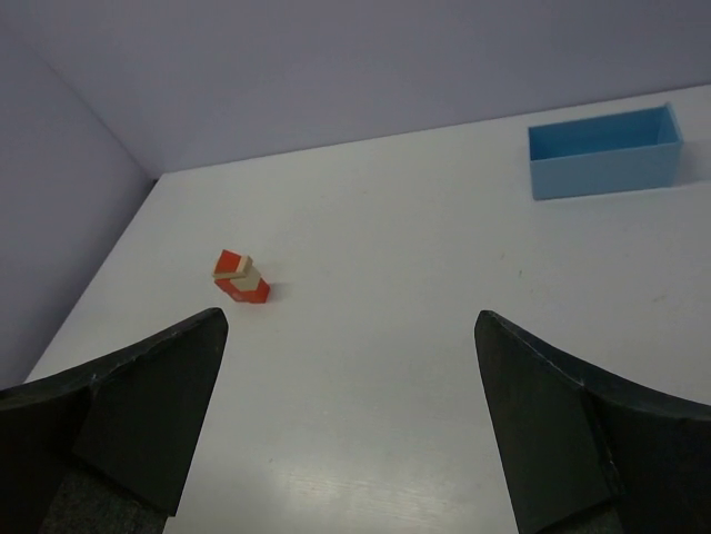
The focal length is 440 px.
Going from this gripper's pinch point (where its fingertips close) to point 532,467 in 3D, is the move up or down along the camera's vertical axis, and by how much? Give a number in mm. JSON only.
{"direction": "down", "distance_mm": 27}

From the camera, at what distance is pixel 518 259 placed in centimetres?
55.8

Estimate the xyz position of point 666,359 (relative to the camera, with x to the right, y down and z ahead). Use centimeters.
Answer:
(30.0, 9.6, 43.0)

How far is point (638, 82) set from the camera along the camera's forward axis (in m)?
0.653

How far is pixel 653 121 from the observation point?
1.812ft

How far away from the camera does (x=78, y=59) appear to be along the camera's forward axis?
844 mm

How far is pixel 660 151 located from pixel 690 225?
0.093 meters

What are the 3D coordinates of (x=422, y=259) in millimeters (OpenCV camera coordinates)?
(80, -6, 613)

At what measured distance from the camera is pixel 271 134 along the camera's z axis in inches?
35.16

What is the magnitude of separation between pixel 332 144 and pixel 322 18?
0.247m

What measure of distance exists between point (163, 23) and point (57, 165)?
38.4 cm

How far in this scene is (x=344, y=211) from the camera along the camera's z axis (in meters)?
0.731

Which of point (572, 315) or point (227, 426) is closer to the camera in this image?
point (572, 315)

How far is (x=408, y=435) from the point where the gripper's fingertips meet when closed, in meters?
0.370

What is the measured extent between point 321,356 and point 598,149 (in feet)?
1.538

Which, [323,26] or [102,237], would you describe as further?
[102,237]

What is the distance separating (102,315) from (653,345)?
2.797ft

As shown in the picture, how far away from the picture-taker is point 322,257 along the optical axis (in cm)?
68.4

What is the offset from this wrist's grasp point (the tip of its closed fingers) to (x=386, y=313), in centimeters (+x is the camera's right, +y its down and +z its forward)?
(3.3, 4.6, 43.1)

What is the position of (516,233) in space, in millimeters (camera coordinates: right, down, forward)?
(202, -41, 584)

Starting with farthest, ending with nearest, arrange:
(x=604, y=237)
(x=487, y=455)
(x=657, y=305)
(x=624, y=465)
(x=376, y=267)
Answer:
(x=376, y=267) → (x=604, y=237) → (x=657, y=305) → (x=487, y=455) → (x=624, y=465)

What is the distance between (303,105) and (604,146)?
517 mm

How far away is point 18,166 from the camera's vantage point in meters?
0.820

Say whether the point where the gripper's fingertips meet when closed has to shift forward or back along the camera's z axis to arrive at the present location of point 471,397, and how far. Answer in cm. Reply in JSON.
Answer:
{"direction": "forward", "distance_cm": 32.6}

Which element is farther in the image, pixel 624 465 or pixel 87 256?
pixel 87 256

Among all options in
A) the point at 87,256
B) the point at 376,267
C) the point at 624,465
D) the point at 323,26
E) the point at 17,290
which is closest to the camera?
the point at 624,465

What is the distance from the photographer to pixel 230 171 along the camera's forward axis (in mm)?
938
